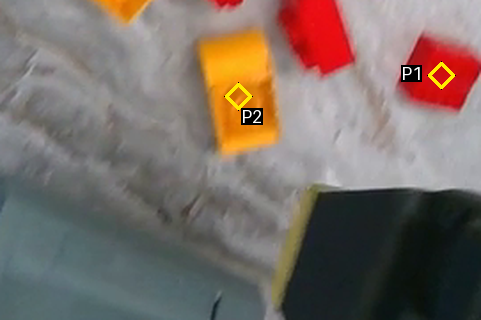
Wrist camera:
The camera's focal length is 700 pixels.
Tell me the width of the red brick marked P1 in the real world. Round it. ~4 cm.
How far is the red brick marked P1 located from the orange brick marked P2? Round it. ~11 cm.
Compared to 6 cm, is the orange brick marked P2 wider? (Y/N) N.
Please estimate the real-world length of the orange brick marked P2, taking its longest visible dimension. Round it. ~6 cm.
